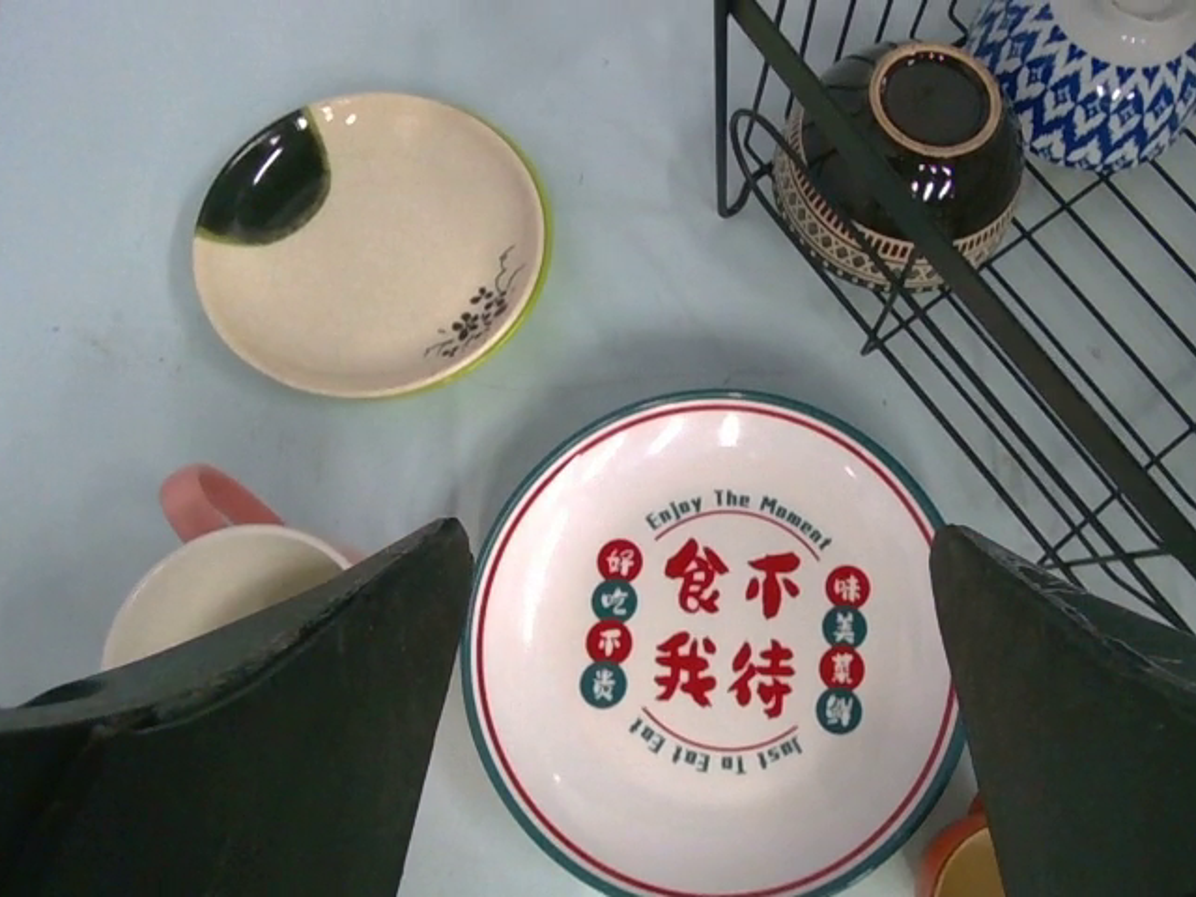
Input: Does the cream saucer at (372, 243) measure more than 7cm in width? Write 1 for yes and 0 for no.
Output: 1
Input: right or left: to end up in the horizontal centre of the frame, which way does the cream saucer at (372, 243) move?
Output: Right
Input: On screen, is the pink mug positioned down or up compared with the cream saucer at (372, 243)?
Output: Down
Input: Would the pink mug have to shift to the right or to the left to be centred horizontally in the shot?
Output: Right
